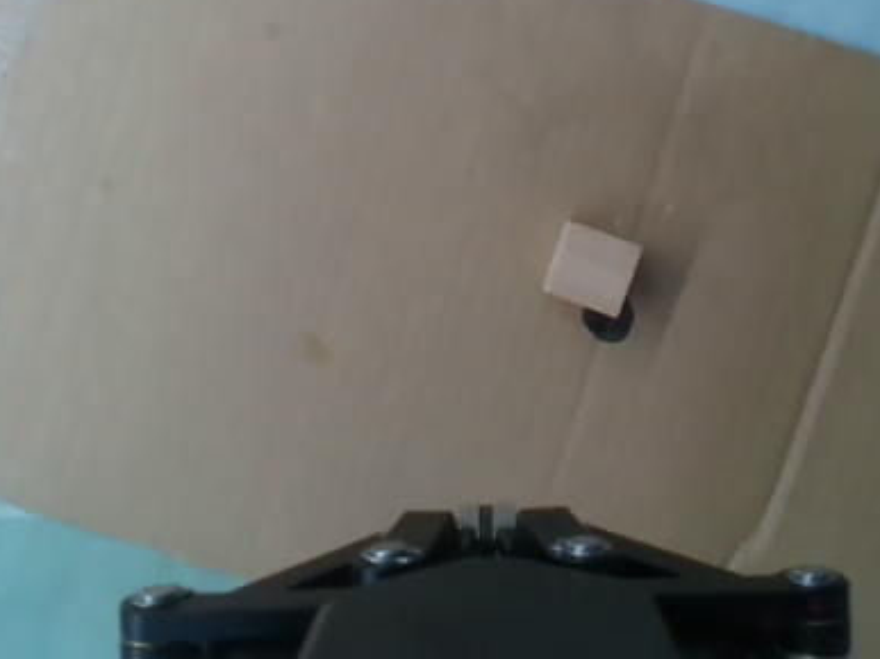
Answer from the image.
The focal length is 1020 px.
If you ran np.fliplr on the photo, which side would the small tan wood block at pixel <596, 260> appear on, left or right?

Left.

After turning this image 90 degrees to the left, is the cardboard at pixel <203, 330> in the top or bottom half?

Bottom.

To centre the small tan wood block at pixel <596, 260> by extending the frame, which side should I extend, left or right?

Right.

